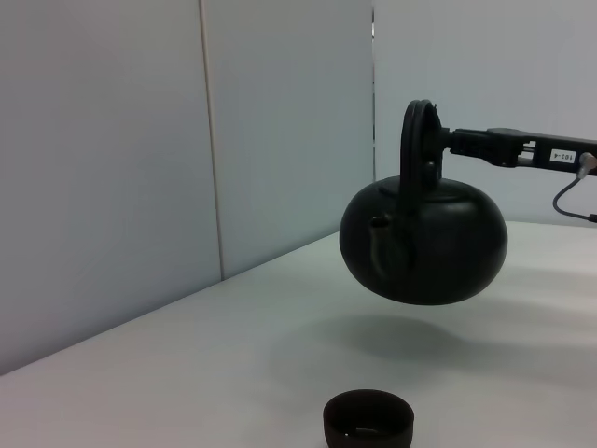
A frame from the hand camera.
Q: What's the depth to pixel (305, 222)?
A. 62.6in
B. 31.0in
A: B
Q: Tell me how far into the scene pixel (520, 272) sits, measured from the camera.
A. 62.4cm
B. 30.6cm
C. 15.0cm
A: A
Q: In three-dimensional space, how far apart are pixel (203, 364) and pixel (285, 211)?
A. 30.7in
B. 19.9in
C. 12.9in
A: C
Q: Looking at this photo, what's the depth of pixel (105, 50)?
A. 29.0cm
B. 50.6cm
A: B
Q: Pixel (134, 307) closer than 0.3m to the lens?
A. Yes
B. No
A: B
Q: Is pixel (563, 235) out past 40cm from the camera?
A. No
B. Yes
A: B
